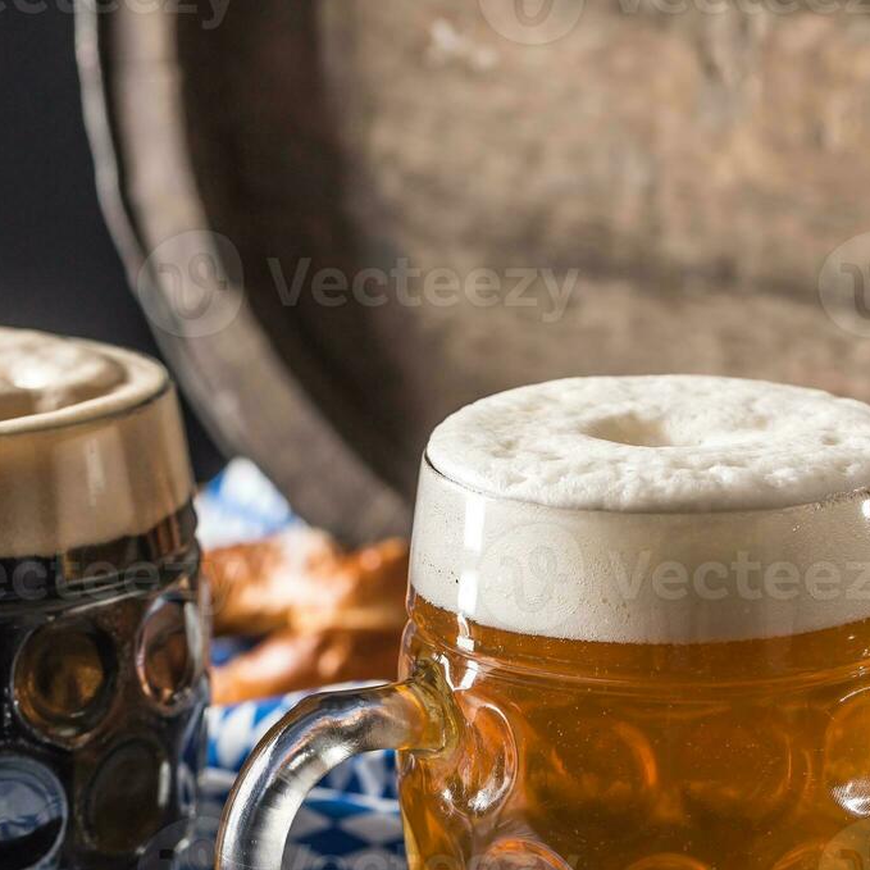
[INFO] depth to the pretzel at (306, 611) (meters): 0.83
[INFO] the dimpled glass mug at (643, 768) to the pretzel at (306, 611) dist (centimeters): 28
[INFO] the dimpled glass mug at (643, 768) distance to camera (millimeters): 558
